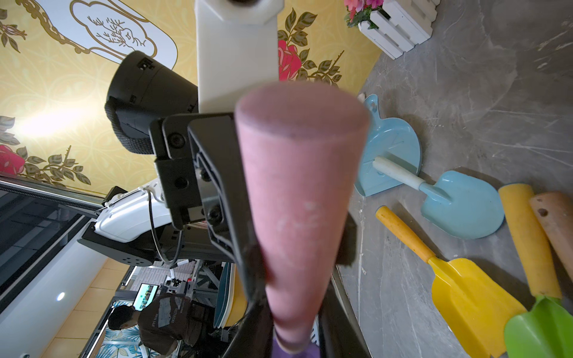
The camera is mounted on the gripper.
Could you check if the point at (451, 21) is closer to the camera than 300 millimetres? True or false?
False.
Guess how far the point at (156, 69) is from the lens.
154 millimetres.
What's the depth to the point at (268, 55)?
107 millimetres.
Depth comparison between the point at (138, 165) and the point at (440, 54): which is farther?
The point at (138, 165).
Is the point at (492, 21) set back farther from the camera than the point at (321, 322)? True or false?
True.
